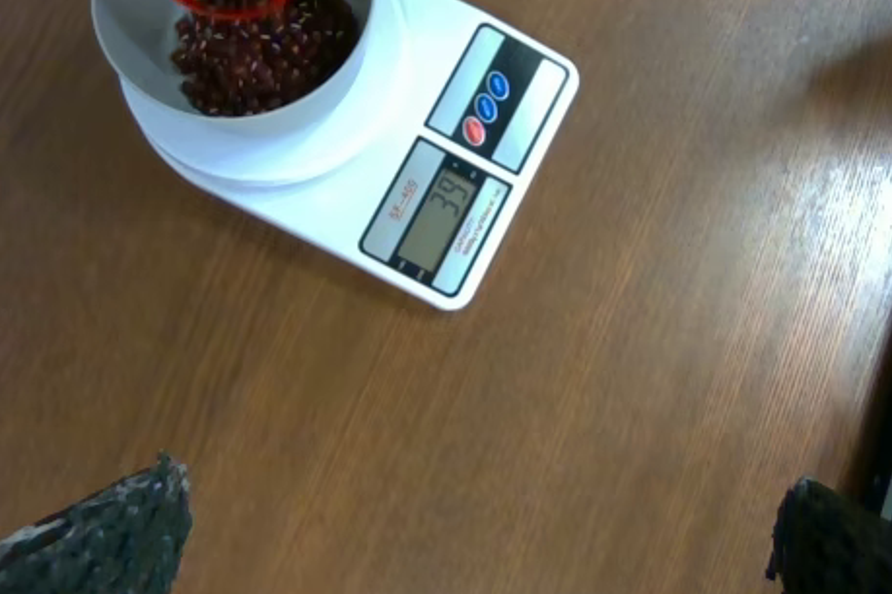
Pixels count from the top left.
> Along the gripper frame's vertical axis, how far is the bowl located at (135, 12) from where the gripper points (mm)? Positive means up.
+59
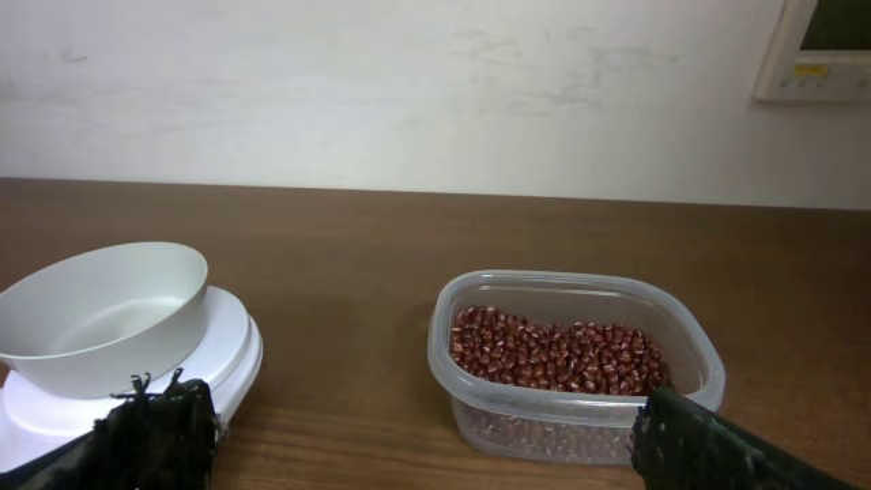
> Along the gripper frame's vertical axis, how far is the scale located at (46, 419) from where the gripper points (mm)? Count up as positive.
-123
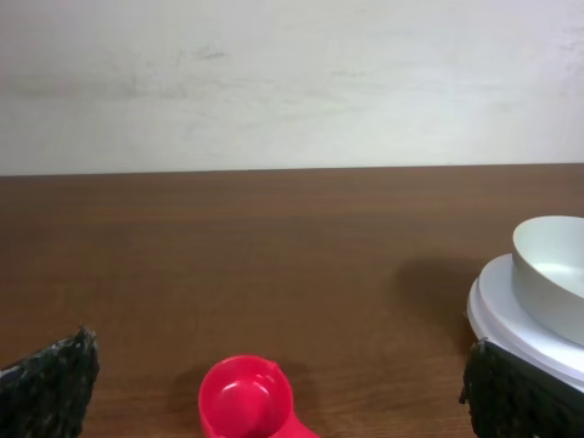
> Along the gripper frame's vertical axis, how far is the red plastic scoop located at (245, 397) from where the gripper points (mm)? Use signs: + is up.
-156
